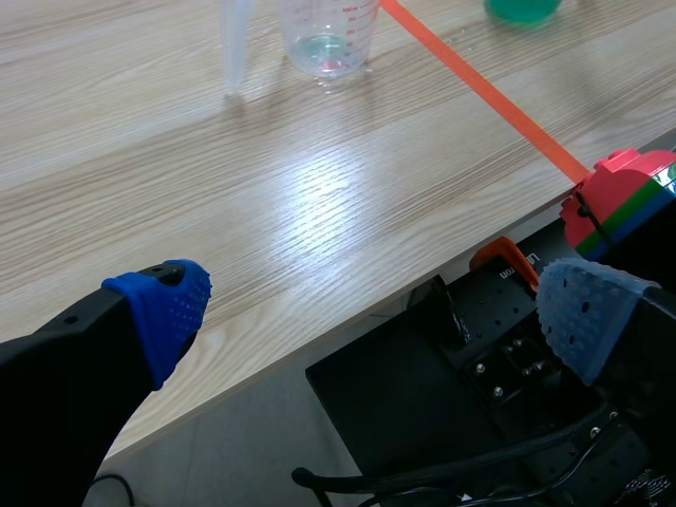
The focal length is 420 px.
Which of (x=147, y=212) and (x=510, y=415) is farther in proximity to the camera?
(x=510, y=415)

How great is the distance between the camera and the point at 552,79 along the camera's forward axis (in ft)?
1.226

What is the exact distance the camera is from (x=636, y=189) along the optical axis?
0.269 meters

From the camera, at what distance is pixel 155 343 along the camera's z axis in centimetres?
9.0

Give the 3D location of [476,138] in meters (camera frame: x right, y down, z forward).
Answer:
(0.109, -0.099, 0.334)

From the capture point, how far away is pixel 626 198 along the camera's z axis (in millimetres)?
276

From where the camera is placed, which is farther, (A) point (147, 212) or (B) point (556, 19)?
(B) point (556, 19)

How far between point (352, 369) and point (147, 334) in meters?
0.407

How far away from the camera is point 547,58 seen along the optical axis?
38.8 centimetres

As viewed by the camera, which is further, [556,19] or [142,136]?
[556,19]

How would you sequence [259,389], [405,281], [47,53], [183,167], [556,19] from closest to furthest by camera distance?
[405,281] < [183,167] < [47,53] < [556,19] < [259,389]

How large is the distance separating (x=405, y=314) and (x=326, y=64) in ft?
0.958

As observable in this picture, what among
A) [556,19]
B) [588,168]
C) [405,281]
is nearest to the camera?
[405,281]

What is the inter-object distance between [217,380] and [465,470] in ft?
0.950

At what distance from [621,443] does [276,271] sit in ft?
1.329

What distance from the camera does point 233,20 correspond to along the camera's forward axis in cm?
29.3

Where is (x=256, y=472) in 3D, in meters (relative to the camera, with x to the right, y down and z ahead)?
(-0.176, 0.436, 0.854)

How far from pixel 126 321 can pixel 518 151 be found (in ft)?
1.065

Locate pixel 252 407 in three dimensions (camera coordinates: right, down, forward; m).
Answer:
(-0.194, 0.320, 0.912)

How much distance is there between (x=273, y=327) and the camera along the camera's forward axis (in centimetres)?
25.0

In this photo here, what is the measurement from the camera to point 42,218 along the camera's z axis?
0.277 m

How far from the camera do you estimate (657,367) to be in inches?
3.17

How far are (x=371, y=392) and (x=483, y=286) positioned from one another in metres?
0.193
